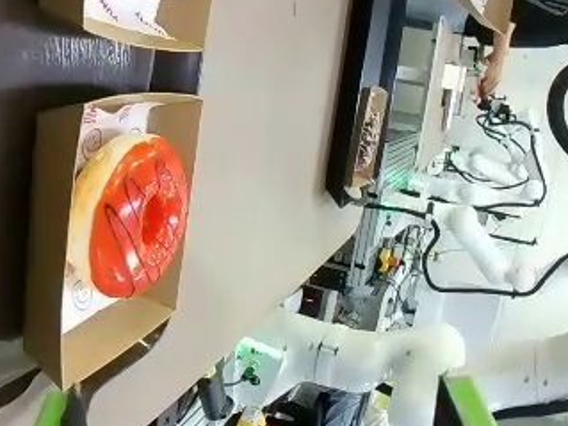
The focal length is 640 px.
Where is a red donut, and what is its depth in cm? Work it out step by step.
Position in the image: (130, 189)
Edges: (121, 297), (135, 134)
Size in the image = √((135 − 121)² + (297 − 134)²) = 164 px
Physical size ≈ 9.0 cm
Depth = focal length × physical size ÷ size in the image = 640 × 9.0 ÷ 164 = 35.1 cm
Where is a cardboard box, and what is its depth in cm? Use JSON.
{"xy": [182, 15], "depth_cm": 36.9}
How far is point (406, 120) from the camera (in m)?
2.445
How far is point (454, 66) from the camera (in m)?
2.623
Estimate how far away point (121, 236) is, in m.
0.330
